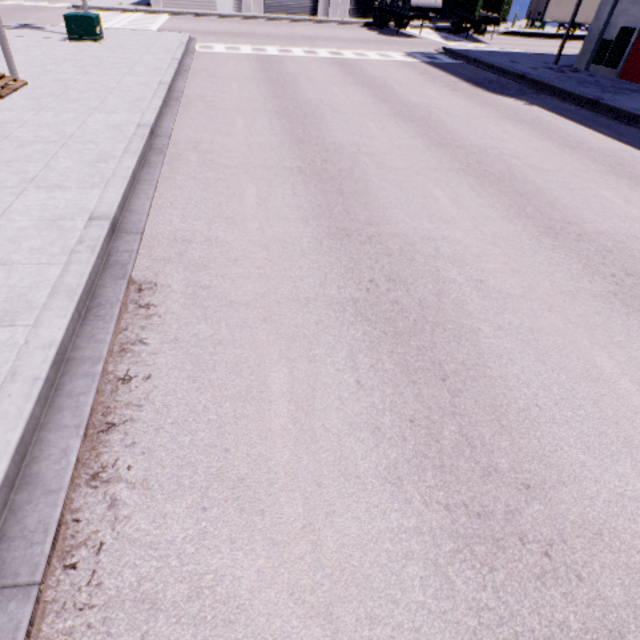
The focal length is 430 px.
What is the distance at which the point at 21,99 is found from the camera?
11.2 meters

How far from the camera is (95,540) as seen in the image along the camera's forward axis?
2.86m

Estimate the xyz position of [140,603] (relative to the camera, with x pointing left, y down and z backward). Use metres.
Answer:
(1.18, 1.86, -2.59)

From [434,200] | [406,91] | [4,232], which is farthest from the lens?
[406,91]

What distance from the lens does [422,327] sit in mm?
5294

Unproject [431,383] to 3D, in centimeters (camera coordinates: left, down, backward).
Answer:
(-115, 68, -453)

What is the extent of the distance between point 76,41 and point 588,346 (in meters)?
24.4

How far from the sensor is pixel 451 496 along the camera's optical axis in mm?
3497

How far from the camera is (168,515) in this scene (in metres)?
3.07

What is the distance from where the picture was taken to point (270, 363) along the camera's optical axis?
4512 millimetres

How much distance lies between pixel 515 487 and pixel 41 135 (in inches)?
425

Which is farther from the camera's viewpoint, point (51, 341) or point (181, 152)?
point (181, 152)

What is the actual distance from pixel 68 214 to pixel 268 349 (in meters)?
4.01

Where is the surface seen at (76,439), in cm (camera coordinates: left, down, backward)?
(208, 102, -342)

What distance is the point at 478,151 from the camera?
1155 cm

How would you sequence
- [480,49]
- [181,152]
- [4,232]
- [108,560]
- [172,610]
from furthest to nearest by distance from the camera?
[480,49], [181,152], [4,232], [108,560], [172,610]

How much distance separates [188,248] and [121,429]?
3352 mm

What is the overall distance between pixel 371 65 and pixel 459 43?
15958 millimetres

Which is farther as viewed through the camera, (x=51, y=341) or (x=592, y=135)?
(x=592, y=135)

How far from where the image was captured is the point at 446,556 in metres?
3.10

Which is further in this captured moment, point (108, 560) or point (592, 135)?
point (592, 135)

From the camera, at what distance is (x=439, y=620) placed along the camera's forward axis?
2753 millimetres

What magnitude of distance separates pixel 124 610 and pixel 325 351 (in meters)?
2.98
